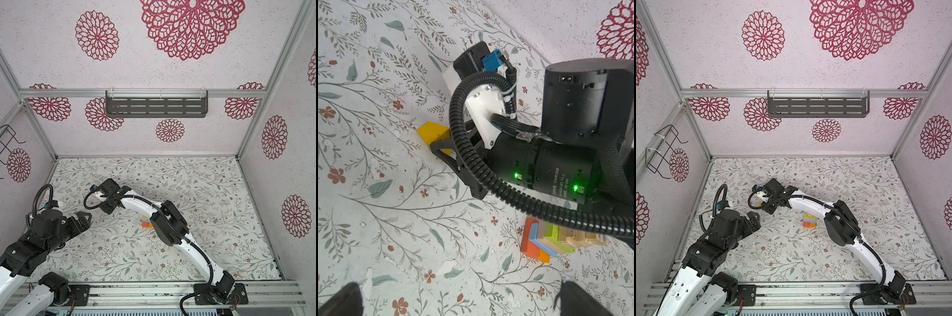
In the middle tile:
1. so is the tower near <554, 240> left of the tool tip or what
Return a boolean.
false
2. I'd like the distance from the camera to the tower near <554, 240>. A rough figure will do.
0.33 meters
